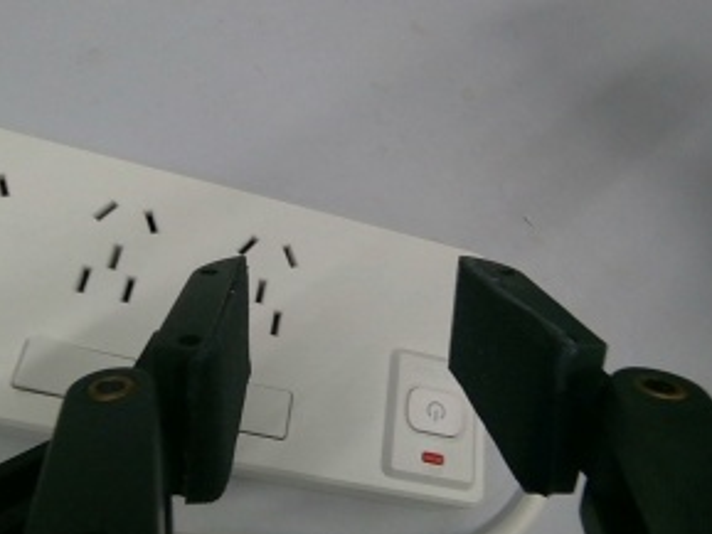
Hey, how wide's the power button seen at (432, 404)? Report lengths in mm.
13 millimeters wide.
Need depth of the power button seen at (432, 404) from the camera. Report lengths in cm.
16.2 centimeters, roughly.
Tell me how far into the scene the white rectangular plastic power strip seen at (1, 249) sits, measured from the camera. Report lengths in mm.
150 millimeters.
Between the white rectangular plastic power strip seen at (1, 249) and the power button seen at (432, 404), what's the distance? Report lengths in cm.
That's roughly 13.3 centimeters.
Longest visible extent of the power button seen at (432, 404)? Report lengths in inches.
It measures roughly 0.7 inches.
